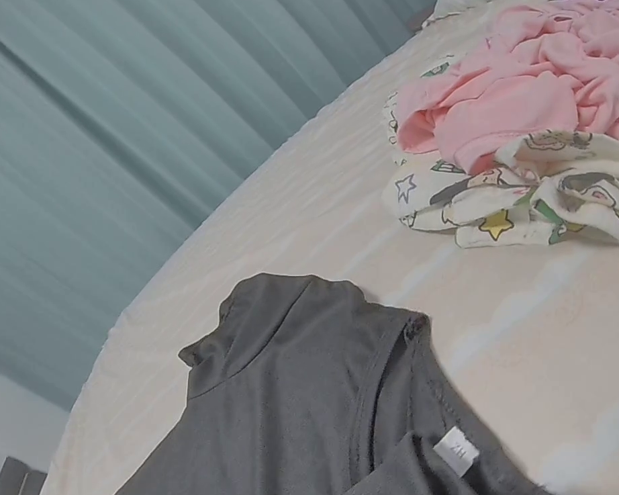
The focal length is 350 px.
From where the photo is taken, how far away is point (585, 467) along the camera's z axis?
0.282 feet

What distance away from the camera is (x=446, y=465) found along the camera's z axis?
0.369 ft

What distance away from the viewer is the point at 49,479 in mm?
659

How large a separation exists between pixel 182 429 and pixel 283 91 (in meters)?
1.423

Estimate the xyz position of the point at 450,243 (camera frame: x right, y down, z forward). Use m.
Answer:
(0.097, -0.005, 0.231)

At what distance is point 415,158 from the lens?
0.956 feet

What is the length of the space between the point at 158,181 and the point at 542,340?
1.656 metres

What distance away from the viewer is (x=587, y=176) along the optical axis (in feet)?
0.476

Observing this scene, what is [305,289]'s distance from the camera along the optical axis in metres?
0.298

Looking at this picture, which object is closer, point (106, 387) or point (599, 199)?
point (599, 199)

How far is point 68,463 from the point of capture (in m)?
0.600

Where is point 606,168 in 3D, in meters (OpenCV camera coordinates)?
(0.153, -0.051, 0.149)

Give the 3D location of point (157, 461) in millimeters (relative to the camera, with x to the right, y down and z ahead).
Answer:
(-162, 205, 296)

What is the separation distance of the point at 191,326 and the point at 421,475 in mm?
459

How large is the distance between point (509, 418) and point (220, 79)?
157.0 cm

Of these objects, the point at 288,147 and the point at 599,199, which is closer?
the point at 599,199

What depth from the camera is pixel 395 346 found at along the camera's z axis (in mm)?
185

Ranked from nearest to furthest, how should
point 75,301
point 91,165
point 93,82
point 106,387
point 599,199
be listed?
point 599,199
point 106,387
point 93,82
point 91,165
point 75,301

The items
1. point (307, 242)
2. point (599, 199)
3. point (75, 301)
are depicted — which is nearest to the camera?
point (599, 199)

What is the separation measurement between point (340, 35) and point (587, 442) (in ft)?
5.302

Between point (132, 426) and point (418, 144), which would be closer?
point (418, 144)

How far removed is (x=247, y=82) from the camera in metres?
1.430

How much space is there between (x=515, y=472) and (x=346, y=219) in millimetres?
305
